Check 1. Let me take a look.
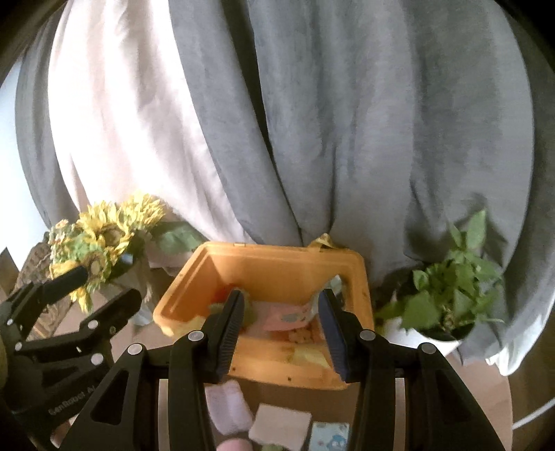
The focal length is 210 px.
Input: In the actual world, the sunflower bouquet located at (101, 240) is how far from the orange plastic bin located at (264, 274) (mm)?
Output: 291 millimetres.
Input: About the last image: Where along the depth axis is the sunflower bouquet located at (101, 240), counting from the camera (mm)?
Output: 242 millimetres.
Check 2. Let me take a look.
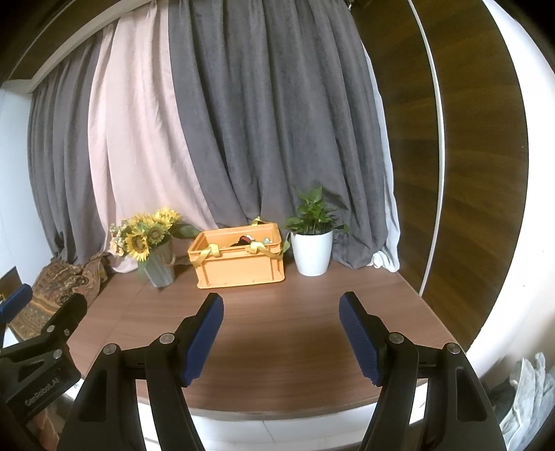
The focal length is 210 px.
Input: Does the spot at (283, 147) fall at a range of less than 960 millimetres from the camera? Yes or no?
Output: Yes.
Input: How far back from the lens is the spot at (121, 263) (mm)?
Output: 802 millimetres.
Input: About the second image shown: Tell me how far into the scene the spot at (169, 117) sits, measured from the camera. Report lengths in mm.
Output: 625 millimetres.
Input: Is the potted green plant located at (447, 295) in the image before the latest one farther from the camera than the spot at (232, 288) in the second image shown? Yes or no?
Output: No.
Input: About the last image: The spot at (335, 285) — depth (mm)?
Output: 641 millimetres.
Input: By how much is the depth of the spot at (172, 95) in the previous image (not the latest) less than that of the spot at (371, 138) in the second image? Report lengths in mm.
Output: 259 millimetres.
